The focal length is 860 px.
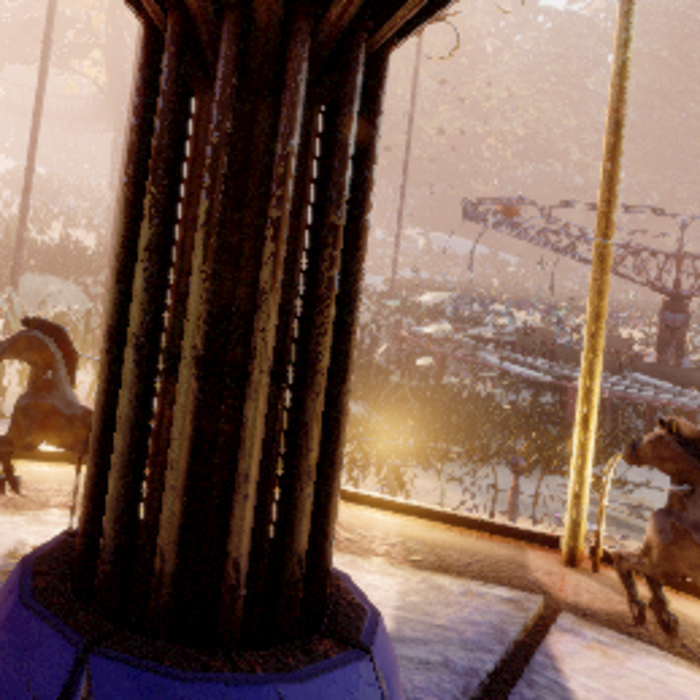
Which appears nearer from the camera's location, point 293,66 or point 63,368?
point 293,66

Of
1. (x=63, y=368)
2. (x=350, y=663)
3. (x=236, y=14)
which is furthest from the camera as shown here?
(x=63, y=368)

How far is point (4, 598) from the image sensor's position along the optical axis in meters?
1.40

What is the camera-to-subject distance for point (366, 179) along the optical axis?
137 centimetres

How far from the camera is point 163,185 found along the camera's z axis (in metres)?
1.25

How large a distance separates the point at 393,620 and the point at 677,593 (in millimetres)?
1586

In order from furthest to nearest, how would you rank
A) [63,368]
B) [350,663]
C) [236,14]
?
[63,368]
[350,663]
[236,14]

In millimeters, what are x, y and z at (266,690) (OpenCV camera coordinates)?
(-125, 430, 1243)

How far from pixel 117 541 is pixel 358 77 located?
0.78m

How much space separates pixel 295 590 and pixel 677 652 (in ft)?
11.5

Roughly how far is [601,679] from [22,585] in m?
3.14

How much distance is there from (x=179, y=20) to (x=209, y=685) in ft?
3.01

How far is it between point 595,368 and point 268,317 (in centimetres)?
383

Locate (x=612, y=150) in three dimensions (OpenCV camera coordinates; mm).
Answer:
(1327, -1081, 4688)

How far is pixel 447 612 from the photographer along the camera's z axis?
430cm

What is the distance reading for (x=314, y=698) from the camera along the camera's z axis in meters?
1.28

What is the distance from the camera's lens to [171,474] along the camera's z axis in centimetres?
126

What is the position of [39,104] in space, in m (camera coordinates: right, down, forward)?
(-5.39, -4.23, 13.82)

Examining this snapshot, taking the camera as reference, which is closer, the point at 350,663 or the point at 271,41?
the point at 271,41

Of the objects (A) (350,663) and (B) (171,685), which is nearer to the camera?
(B) (171,685)

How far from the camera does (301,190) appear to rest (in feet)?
4.48

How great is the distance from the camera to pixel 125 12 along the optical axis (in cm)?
3038

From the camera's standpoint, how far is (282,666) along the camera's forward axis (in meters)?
1.29
